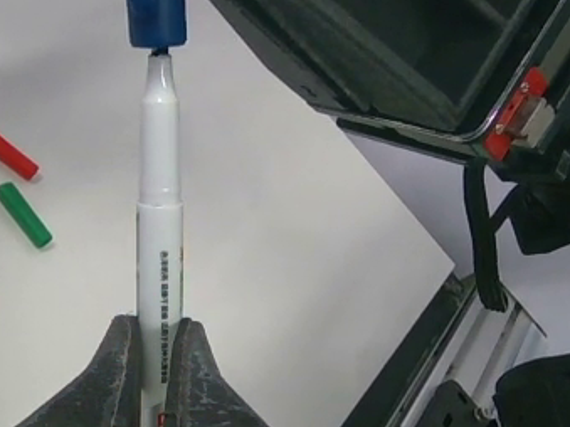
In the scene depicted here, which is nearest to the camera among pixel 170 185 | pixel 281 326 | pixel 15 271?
pixel 170 185

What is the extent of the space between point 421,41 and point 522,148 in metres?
0.03

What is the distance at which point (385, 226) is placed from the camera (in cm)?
63.0

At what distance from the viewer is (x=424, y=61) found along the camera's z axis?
14.6 cm

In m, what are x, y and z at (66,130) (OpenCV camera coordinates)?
(-0.146, -0.056, 0.429)

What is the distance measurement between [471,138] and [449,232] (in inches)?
22.64

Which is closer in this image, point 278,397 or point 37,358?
point 37,358

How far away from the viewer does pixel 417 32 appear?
14.4 centimetres

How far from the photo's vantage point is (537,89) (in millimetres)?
150

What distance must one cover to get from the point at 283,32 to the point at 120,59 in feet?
1.31

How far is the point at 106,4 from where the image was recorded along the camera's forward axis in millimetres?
540

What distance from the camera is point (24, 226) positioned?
35.9 centimetres

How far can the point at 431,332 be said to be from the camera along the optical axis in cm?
58.2

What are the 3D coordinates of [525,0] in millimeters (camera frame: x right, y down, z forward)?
(48, -43, 146)

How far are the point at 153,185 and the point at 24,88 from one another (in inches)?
13.57

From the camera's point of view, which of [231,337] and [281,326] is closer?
[231,337]

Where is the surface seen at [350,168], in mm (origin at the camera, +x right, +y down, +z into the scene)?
(60, -41, 647)

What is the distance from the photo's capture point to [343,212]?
0.60 metres

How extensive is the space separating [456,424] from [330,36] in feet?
1.45

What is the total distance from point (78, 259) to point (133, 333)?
0.870ft

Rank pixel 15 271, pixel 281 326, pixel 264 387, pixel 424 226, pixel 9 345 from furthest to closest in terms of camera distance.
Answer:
pixel 424 226 → pixel 281 326 → pixel 264 387 → pixel 15 271 → pixel 9 345

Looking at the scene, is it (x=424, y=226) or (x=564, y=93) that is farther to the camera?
(x=424, y=226)

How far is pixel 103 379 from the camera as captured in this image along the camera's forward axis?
0.10 m
